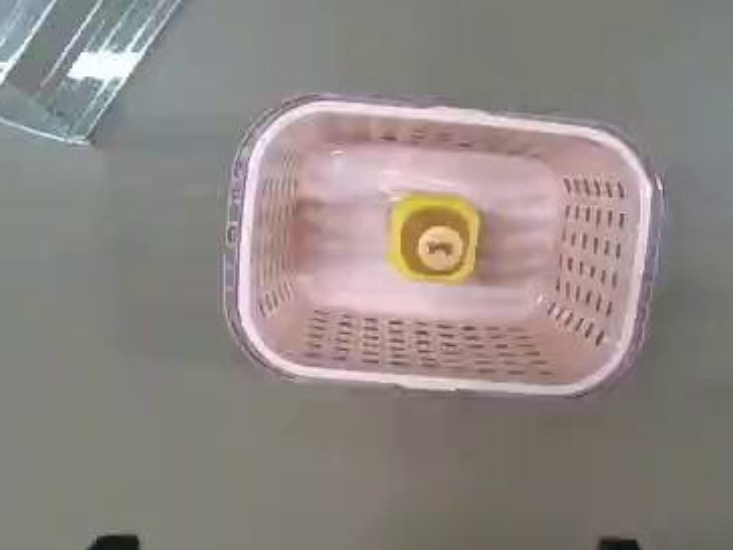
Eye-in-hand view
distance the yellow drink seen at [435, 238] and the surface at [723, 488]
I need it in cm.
~46.9 cm
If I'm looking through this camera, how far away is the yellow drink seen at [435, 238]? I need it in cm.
49.2 cm or so.
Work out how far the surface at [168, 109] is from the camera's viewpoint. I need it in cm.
About 70.2 cm from the camera.
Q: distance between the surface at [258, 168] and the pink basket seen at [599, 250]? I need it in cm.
Approximately 27.1 cm.
